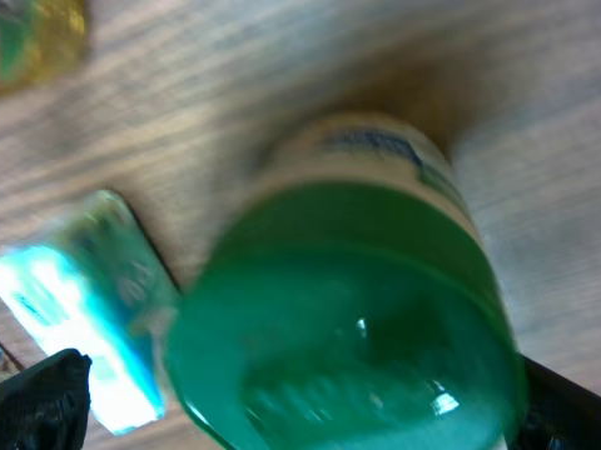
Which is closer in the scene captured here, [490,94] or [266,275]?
[266,275]

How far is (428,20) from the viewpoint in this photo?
0.384ft

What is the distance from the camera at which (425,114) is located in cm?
13.0

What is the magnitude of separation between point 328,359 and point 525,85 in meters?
0.10

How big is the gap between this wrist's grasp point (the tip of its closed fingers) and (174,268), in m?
0.10

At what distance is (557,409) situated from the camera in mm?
73

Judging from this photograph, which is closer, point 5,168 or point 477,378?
point 477,378

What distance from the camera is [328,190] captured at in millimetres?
81

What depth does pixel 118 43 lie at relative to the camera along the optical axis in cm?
13.4

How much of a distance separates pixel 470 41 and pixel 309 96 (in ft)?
0.17

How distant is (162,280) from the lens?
172 millimetres

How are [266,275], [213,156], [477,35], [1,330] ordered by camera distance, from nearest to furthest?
[266,275] → [477,35] → [213,156] → [1,330]

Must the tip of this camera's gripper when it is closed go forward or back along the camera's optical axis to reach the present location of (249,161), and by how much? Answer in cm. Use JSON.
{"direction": "forward", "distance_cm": 5.2}

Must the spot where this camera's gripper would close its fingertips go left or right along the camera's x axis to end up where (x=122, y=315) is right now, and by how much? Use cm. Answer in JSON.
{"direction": "left", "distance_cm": 6.2}

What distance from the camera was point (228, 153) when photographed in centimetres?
14.7

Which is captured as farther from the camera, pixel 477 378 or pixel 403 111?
pixel 403 111

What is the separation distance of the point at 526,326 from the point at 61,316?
17.0 cm

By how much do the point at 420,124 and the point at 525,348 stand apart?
106 mm

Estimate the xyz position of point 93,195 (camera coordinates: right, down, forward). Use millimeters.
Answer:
(-84, -12, 164)

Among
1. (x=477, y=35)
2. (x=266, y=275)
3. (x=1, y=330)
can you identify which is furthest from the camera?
(x=1, y=330)

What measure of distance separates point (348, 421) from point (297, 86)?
0.10 metres

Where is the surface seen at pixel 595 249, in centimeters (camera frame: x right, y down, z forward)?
(10.4, 0.9, 14.2)

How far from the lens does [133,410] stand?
0.15 meters

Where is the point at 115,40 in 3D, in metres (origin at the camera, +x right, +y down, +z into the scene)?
(-0.061, -0.062, 0.134)

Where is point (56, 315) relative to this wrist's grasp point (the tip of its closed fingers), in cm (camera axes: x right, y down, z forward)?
(-7.7, -0.5, 3.4)

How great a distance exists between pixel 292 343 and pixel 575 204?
11.7 centimetres

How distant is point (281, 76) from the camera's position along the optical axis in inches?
5.17
